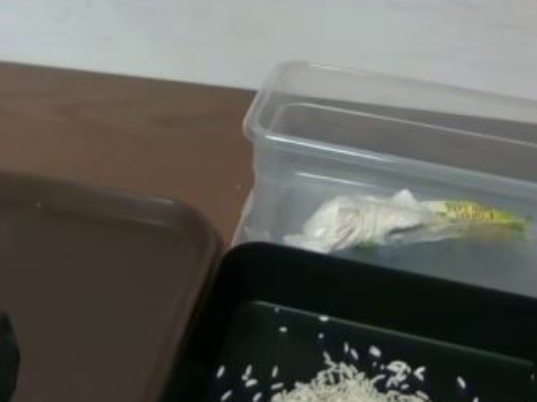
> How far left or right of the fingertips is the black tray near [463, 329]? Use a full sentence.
To line the gripper up with the black tray near [463, 329], it needs to move 112 millimetres to the right.
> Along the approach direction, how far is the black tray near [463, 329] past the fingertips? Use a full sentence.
The along-axis distance from the fingertips to the black tray near [463, 329] works out to 168 millimetres.
